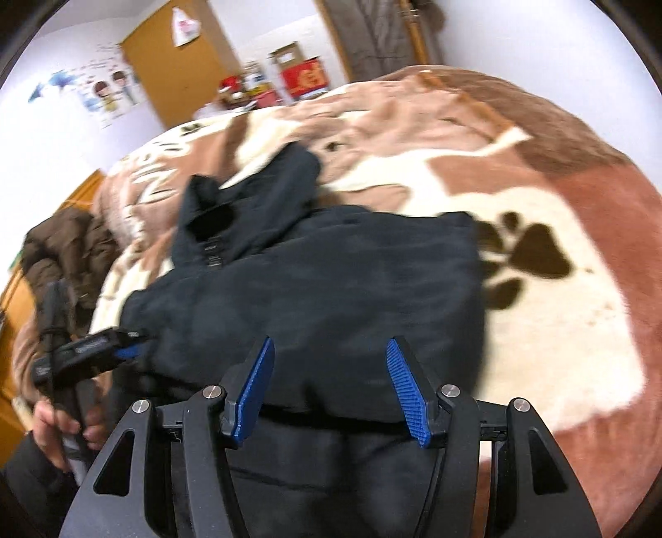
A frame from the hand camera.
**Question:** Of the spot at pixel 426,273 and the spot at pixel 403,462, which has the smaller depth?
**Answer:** the spot at pixel 403,462

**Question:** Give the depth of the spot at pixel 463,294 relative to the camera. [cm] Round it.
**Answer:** ~17cm

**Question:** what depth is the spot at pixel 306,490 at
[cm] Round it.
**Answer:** ~13cm

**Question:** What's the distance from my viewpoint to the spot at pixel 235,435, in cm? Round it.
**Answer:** ~6cm

